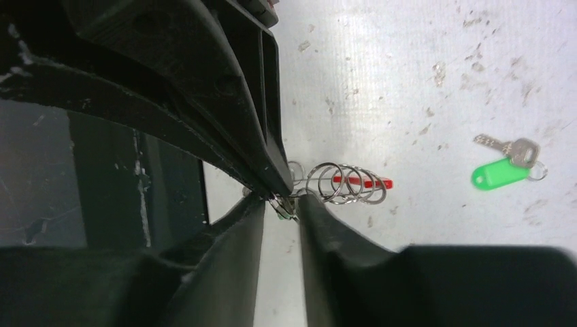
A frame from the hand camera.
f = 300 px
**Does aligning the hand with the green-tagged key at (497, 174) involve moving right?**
Yes

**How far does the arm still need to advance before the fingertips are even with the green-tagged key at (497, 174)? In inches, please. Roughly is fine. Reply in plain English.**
The remaining forward travel before the fingers are even with the green-tagged key at (497, 174) is 3 inches.

